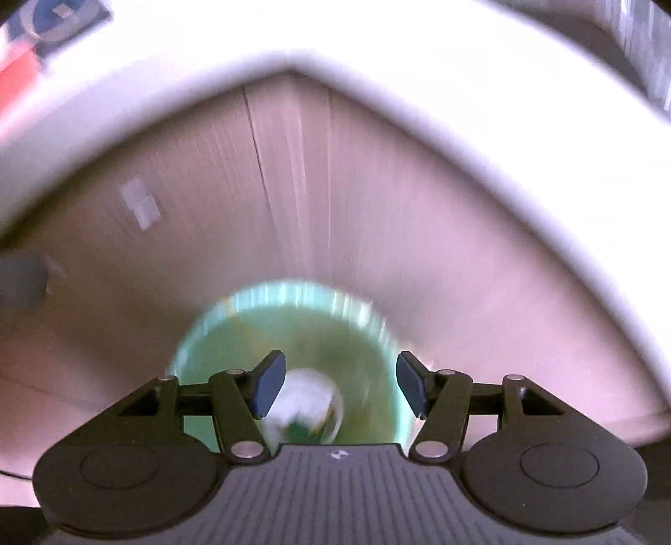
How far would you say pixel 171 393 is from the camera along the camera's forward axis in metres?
0.07

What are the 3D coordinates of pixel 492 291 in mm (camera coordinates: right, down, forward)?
(116, 6, 221)

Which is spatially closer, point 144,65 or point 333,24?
point 144,65

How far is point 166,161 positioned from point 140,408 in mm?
235

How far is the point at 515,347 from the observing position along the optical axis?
0.748ft

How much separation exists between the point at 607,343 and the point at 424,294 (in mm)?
176

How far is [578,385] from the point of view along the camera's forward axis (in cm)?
18.2

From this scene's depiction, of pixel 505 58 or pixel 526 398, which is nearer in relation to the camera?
pixel 526 398

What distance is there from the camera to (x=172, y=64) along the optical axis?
0.16 metres

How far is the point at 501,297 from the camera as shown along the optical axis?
0.22 metres

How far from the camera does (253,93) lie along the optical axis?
231 mm

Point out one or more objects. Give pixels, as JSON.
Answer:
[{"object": "bin", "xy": [210, 359]}, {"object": "white cup", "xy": [308, 405]}]

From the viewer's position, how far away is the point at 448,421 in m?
0.07

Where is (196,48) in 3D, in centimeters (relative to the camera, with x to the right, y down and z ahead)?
(-10.6, -17.1, 16.2)

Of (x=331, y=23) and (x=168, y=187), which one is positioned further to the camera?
(x=168, y=187)

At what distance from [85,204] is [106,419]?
0.24 meters

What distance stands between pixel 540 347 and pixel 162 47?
0.38 m

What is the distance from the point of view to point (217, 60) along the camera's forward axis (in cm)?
18.1
